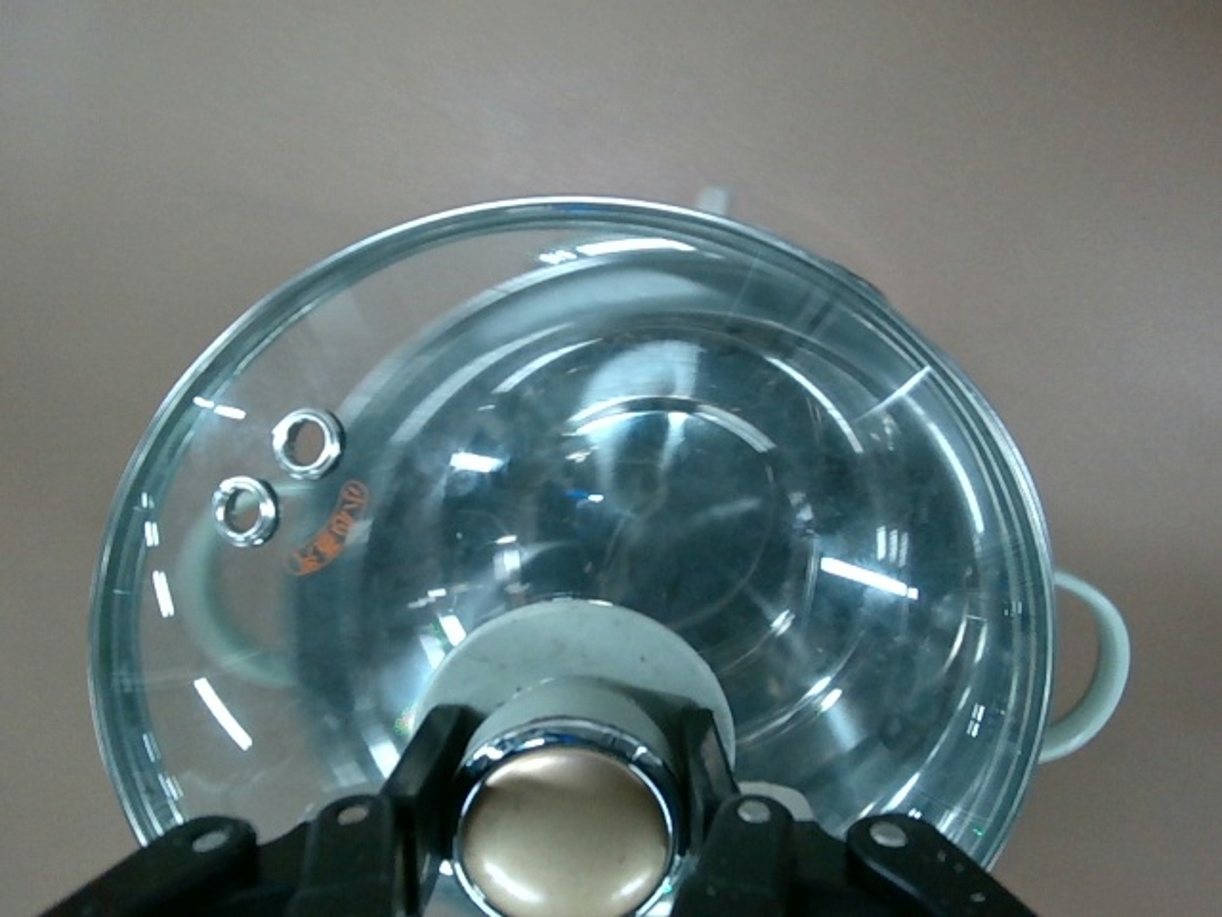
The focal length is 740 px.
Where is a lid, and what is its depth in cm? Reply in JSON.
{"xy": [646, 409], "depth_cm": 25.5}
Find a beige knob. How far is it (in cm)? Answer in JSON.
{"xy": [562, 835], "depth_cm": 13.1}
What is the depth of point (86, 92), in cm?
31.6
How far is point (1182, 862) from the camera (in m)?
0.400
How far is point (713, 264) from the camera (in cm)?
19.4
